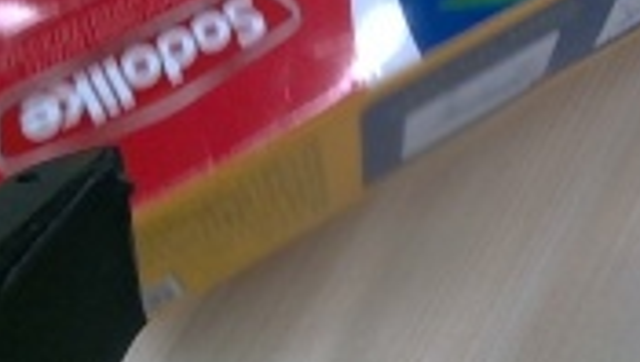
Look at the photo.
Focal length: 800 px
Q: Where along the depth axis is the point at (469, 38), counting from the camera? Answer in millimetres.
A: 140
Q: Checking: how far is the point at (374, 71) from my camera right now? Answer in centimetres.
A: 13.9
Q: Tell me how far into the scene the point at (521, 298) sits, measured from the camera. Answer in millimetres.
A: 202
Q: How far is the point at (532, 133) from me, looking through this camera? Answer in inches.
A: 8.5
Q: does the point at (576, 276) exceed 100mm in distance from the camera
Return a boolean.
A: true
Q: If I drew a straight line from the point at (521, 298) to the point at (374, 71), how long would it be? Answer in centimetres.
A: 9.1
